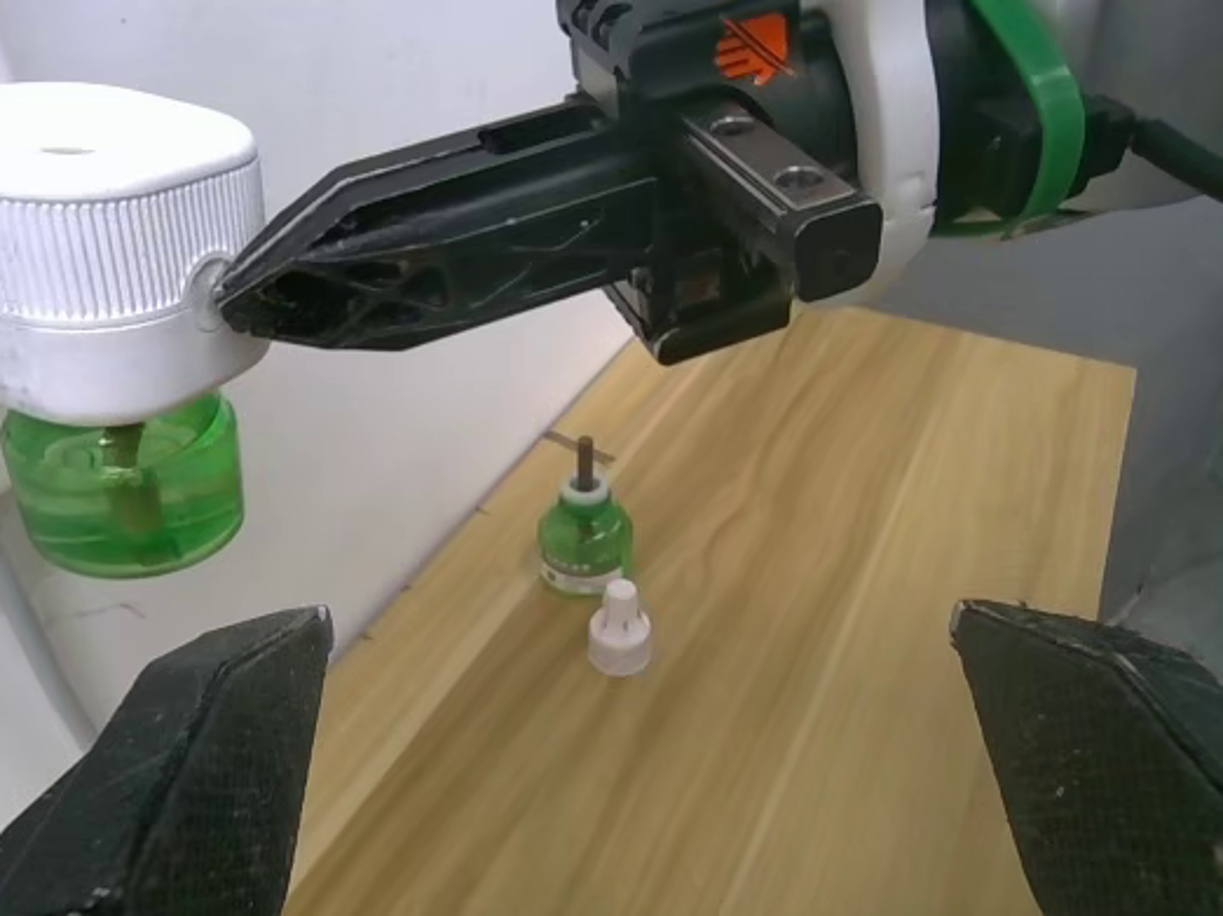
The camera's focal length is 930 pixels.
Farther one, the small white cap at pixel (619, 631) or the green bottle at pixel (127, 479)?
The small white cap
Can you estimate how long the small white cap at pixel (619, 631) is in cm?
4.1 cm
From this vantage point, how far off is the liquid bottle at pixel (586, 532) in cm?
41.6 cm
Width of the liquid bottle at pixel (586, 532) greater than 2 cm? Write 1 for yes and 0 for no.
1
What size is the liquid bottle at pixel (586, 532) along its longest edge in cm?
7.3 cm
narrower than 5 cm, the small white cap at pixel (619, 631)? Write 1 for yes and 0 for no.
1
